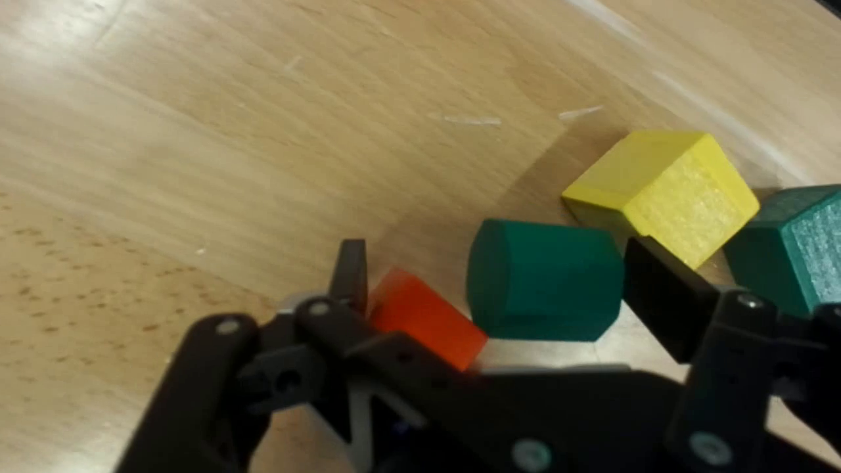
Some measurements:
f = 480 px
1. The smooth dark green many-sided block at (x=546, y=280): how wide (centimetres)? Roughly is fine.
~5 centimetres
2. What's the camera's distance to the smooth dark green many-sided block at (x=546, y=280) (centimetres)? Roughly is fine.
~14 centimetres
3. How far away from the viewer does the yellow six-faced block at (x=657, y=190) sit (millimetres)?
~152 millimetres
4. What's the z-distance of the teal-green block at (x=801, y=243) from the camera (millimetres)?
~173 millimetres
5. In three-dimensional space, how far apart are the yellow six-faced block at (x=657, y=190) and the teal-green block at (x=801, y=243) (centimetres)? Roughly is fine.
~7 centimetres
